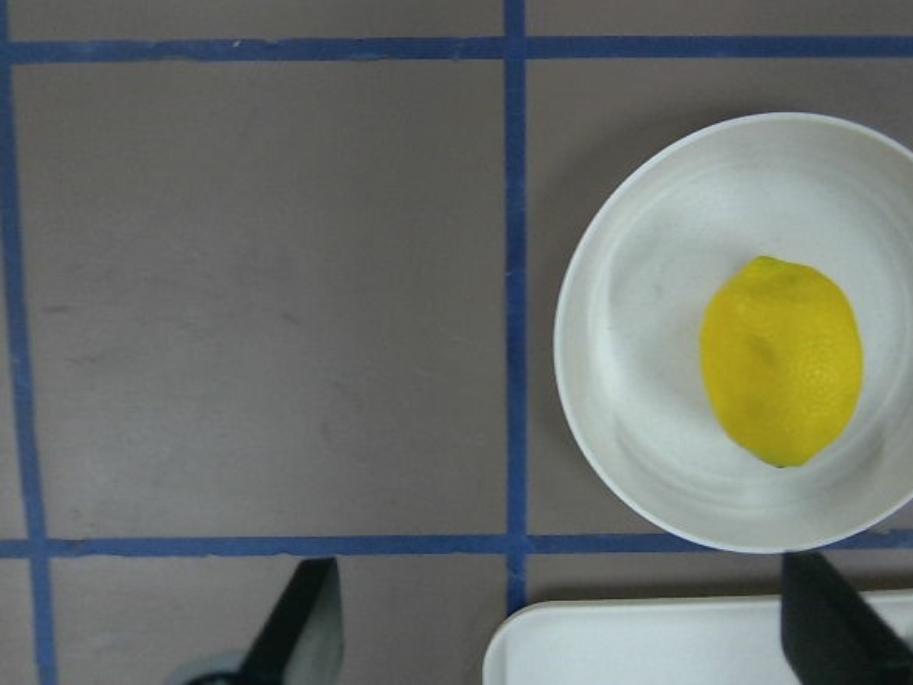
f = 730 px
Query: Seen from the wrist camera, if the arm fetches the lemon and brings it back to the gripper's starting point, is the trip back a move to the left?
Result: Yes
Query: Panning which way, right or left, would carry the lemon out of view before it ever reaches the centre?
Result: Left
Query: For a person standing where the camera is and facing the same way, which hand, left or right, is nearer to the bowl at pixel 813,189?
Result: Right
